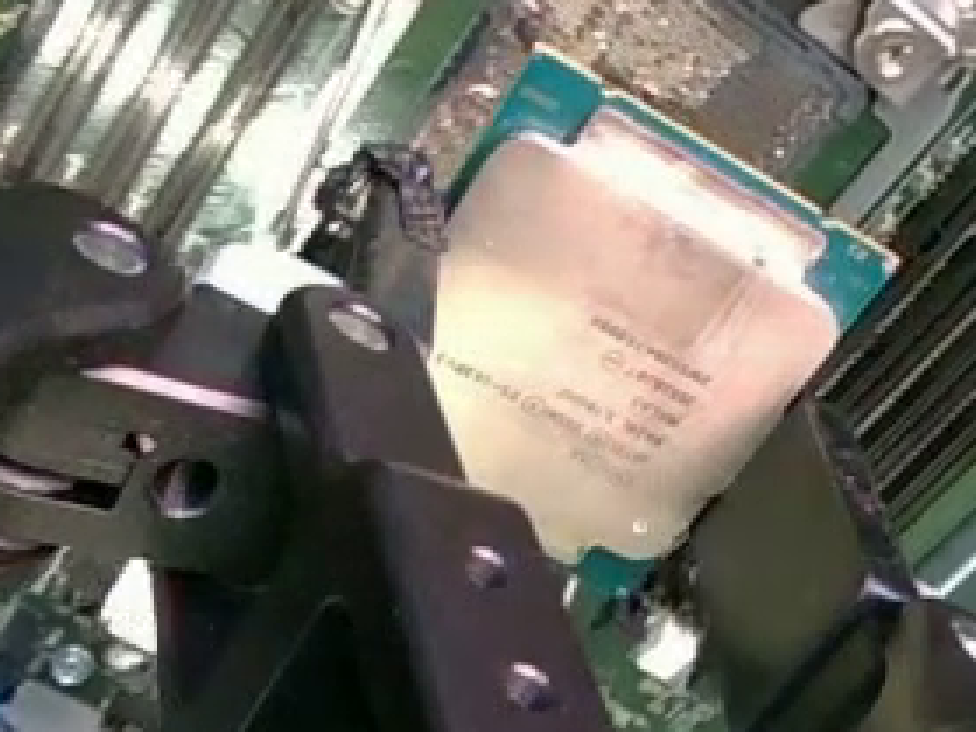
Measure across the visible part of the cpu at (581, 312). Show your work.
True size ≈ 4.3 cm
Endpoints: (445, 226), (767, 431)
Size in the image = √((767 − 445)² + (431 − 226)²) = 382 px
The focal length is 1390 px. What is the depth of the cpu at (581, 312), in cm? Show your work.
Depth = focal length × true size / size in the image = 1390 × 4.3 / 382 = 15.6 cm
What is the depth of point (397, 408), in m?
0.107
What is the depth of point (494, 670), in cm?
8.0
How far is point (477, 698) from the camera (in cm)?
7.7
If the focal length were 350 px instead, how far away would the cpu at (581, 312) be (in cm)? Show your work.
Depth = focal length × true size / size in the image = 350 × 4.3 / 382 = 3.9 cm
